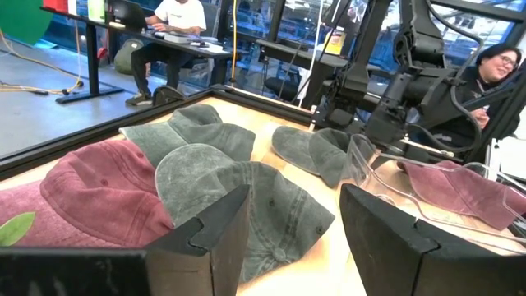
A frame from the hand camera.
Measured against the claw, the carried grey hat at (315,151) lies right.
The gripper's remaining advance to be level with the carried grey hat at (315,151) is 38.4 centimetres.
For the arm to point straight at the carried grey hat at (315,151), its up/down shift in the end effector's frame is 12.1 centimetres down.
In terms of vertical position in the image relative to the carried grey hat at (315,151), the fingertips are further down.
